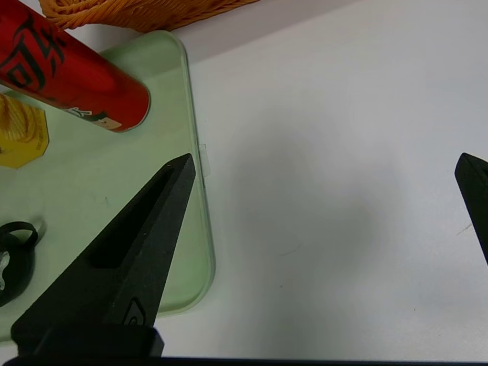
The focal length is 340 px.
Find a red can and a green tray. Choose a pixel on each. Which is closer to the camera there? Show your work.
Red can: at (15, 49), depth ≈ 21.4 cm
Green tray: at (69, 191), depth ≈ 34.1 cm
Compare the depths: 21.4 < 34.1
Closer: red can
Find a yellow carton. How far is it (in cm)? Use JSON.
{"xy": [1, 125], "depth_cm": 31.6}
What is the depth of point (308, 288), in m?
0.26
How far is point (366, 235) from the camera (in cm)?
26.0
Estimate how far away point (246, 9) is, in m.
0.33
